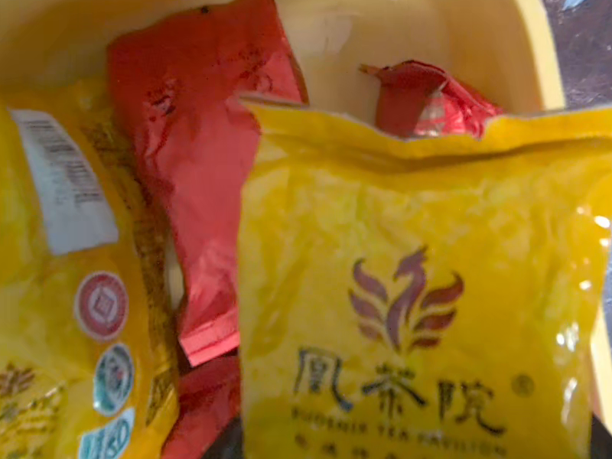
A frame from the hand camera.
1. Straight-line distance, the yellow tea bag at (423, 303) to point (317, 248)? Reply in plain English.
Looks like 16 millimeters.
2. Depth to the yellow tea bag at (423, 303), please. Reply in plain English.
Its depth is about 70 millimeters.
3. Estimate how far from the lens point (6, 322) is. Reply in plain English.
Depth: 135 millimeters.
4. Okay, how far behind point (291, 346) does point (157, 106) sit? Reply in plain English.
I'd say 82 millimeters.
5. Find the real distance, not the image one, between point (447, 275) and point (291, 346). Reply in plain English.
I'd say 24 millimeters.
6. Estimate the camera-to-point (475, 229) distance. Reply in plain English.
Somewhere near 66 millimeters.
